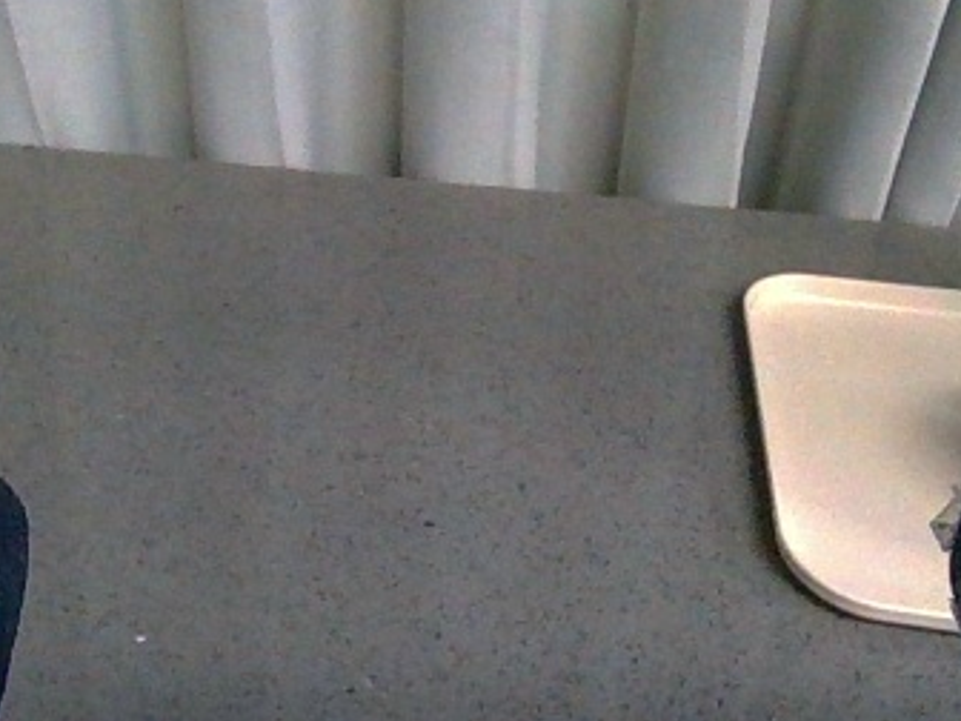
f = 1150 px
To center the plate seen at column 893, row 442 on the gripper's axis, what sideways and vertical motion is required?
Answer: 0.215 meters to the right, 0.236 meters down.
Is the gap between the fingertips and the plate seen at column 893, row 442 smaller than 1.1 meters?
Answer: Yep.
